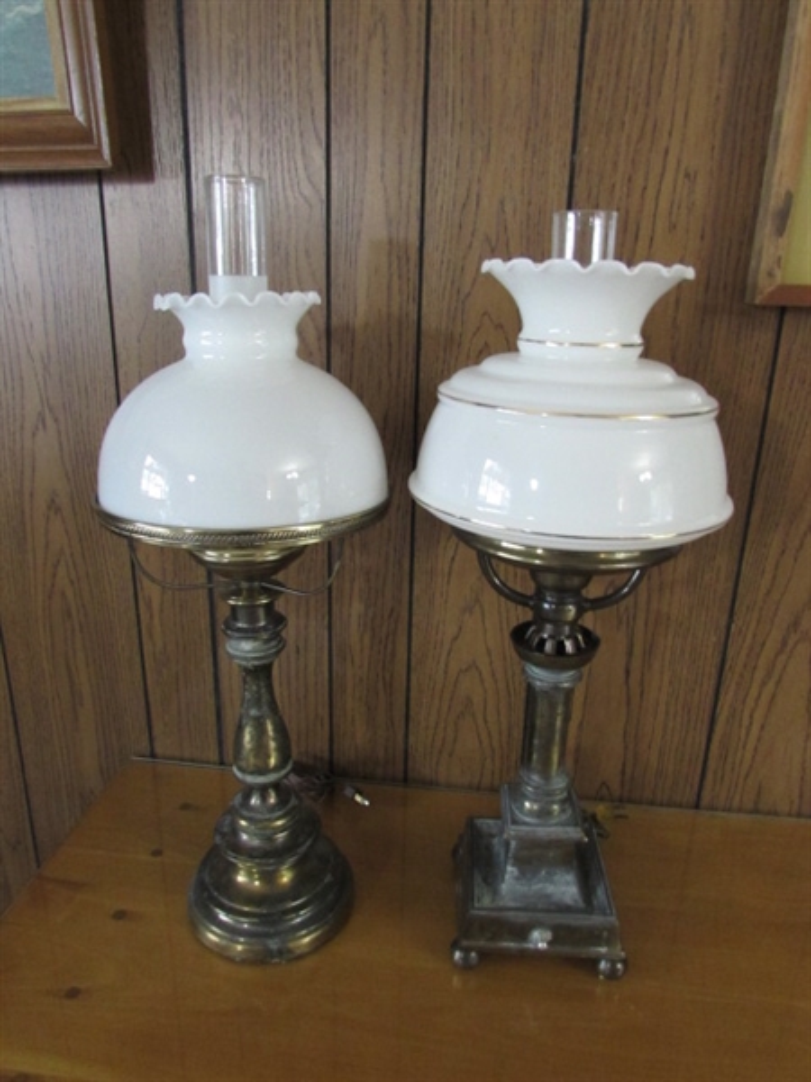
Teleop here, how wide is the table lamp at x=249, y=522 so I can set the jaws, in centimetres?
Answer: Around 23.1 cm
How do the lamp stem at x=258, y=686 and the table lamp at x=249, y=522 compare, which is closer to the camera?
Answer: The table lamp
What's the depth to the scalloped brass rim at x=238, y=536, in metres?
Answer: Around 0.917 m
